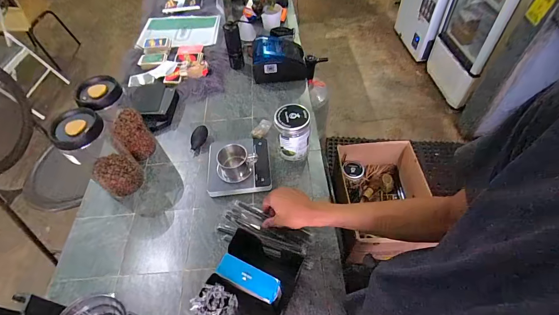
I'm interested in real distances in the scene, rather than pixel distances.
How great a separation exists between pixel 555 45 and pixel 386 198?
1.208 metres

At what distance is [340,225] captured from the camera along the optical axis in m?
0.566

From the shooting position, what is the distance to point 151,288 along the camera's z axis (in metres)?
0.622

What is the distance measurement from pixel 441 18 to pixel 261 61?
2146mm

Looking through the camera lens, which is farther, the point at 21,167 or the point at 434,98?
the point at 434,98

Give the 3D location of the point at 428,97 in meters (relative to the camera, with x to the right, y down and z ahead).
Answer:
(1.214, -0.489, 2.365)

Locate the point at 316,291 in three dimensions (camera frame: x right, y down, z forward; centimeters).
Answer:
(7.7, 27.4, 59.7)

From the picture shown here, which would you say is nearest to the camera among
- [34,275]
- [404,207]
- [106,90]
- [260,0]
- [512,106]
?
[404,207]

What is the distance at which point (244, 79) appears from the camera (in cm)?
101.6

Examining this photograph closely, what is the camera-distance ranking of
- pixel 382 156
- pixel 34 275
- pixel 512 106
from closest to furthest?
pixel 382 156 < pixel 512 106 < pixel 34 275

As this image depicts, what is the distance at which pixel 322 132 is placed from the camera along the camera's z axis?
2.071 metres

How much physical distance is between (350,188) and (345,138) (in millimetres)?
897

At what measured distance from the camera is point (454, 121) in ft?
7.140

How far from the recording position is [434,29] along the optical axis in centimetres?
246.1

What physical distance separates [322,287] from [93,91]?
2.213ft

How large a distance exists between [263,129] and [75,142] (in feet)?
1.506

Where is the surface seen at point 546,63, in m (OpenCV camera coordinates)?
(1.435, -0.502, 1.563)

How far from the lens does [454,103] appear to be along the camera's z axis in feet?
7.335

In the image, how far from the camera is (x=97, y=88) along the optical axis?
26.77 inches

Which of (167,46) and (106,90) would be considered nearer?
(106,90)

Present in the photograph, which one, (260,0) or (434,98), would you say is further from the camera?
(434,98)

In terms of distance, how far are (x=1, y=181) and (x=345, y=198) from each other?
1327 millimetres

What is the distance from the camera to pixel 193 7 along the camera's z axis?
4.237 ft
